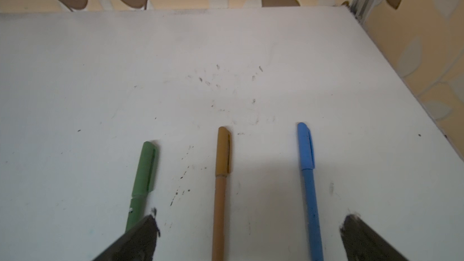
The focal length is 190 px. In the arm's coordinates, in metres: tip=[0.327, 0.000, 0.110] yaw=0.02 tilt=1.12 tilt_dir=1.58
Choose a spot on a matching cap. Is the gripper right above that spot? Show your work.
Matching cap: pixel (224, 150)
Where the gripper would land: (244, 247)
Offset right in the image ≈ -0.024 m
Offset up in the image ≈ 0.088 m
Image right, in the arm's axes = (cos(yaw), sin(yaw)) = (cos(0.02), sin(0.02)) = (1.000, 0.020)
Image up, in the arm's axes = (-sin(yaw), cos(yaw)) = (-0.020, 1.000)
Move = offset right × image right + offset up × image up = -0.024 × (1.000, 0.020) + 0.088 × (-0.020, 1.000) = (-0.026, 0.088) m
Goal = tip + move = (0.327, 0.000) + (-0.026, 0.088) = (0.301, 0.088) m
Distance to move = √((-0.026)² + 0.088²) = 0.092 m
Lined up (within 0.02 m)? 0.092 ≥ 0.02, so no
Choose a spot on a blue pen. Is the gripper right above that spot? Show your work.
Blue pen: pixel (309, 191)
Where the gripper would land: (244, 247)
Offset right in the image ≈ 0.067 m
Offset up in the image ≈ 0.045 m
Image right, in the arm's axes = (cos(yaw), sin(yaw)) = (cos(0.02), sin(0.02)) = (1.000, 0.020)
Image up, in the arm's axes = (-sin(yaw), cos(yaw)) = (-0.020, 1.000)
Move = offset right × image right + offset up × image up = 0.067 × (1.000, 0.020) + 0.045 × (-0.020, 1.000) = (0.066, 0.046) m
Goal = tip + move = (0.327, 0.000) + (0.066, 0.046) = (0.393, 0.046) m
Distance to move = √(0.066² + 0.046²) = 0.080 m
Lined up (within 0.02 m)? 0.080 ≥ 0.02, so no
